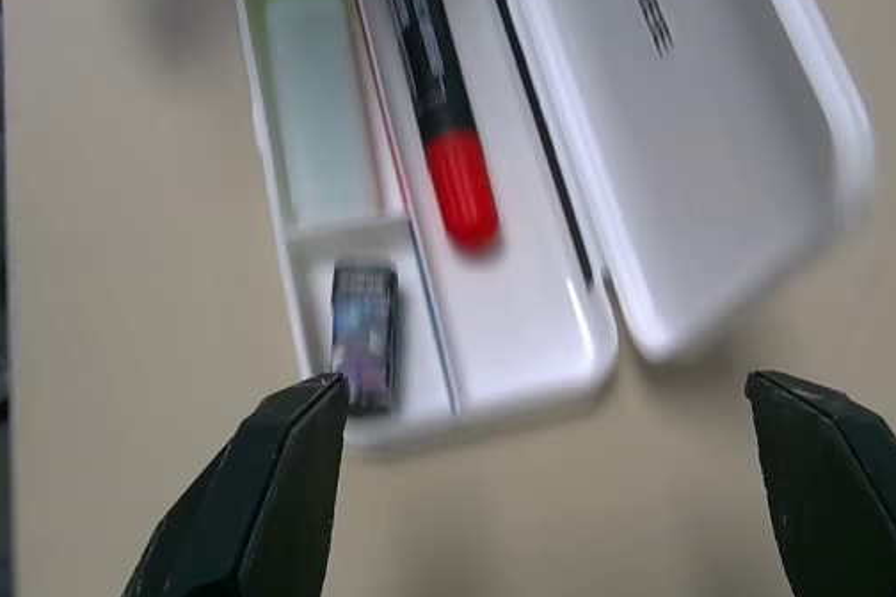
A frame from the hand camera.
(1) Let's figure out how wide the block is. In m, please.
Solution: 0.017
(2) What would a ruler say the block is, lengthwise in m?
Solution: 0.041
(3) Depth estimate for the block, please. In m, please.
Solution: 0.184
